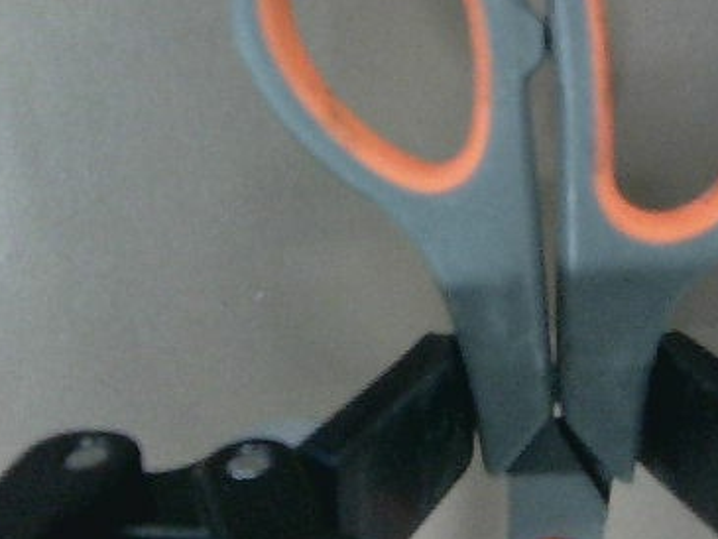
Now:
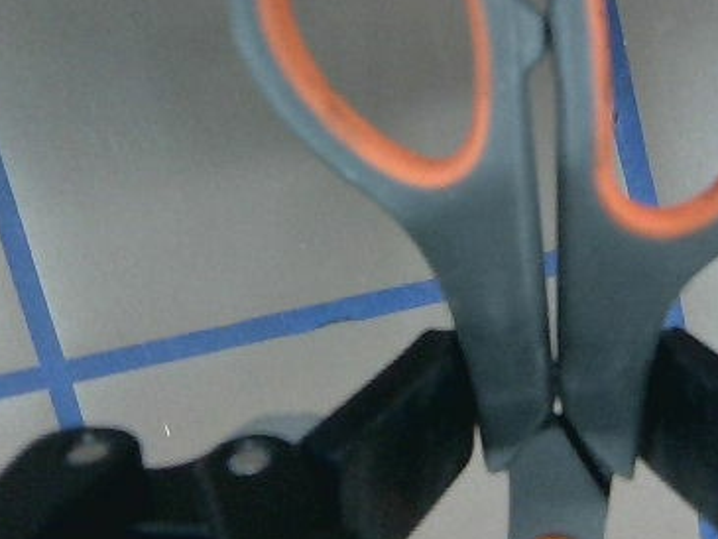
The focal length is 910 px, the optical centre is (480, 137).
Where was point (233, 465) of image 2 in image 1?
on the gripper
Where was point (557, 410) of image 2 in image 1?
moved
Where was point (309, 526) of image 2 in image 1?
on the gripper
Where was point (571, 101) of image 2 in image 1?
moved
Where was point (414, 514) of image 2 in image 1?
on the gripper
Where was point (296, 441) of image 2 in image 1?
on the gripper
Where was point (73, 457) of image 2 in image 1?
on the gripper
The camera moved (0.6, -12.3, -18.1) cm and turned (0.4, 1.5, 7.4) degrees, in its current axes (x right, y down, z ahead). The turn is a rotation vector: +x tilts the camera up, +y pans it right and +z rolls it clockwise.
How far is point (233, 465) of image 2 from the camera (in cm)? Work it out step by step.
Match in image 1: it moves with the camera, so can't triangulate
Depth by eye ≈ 9.4 cm
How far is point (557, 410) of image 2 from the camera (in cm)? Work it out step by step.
Match in image 1: it moved, so can't triangulate
Depth by eye ≈ 12.6 cm
